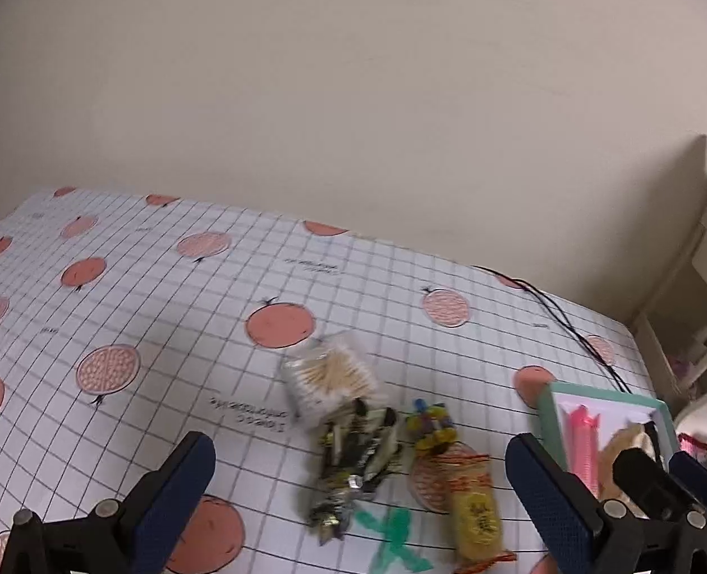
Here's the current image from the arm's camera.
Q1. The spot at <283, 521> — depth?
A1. 19.8cm

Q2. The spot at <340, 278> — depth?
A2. 41.8cm

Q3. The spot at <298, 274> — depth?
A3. 41.0cm

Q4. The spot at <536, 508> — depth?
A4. 7.3cm

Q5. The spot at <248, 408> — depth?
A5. 26.5cm

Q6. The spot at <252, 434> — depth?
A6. 24.7cm

